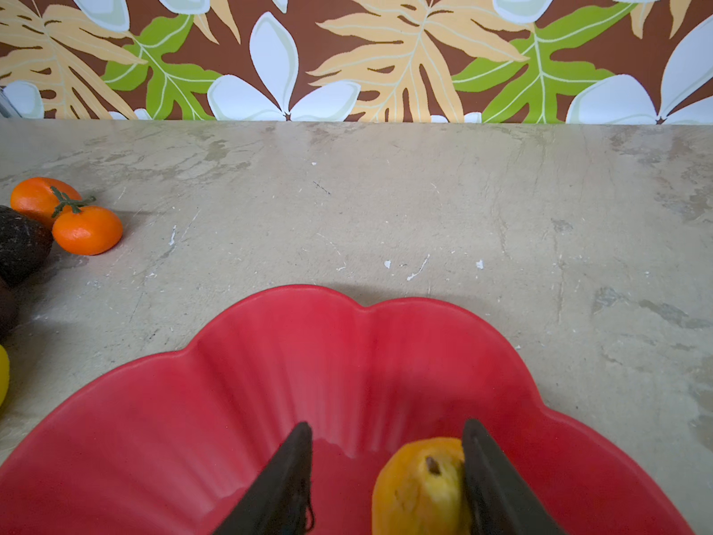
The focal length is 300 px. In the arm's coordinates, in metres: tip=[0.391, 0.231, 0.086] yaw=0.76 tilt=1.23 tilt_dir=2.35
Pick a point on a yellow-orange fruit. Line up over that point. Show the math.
Yellow-orange fruit: pixel (420, 487)
Where the gripper would land: (390, 486)
Gap right in the image ≈ 0.010 m
Gap up in the image ≈ -0.014 m
Image right, in the arm's axes = (cos(yaw), sin(yaw)) = (cos(0.76), sin(0.76)) = (0.725, 0.689)
Image up, in the arm's axes = (-sin(yaw), cos(yaw)) = (-0.689, 0.725)
Move = gap right · image right + gap up · image up = 0.010 · (0.725, 0.689) + (-0.014) · (-0.689, 0.725) = (0.017, -0.003) m
New position = tip + move = (0.391, 0.231) + (0.017, -0.003) = (0.408, 0.228) m
Distance to move = √(0.017² + (-0.003)²) = 0.017 m
Lined up before moving (within 0.02 m)? 0.017 < 0.02, so yes
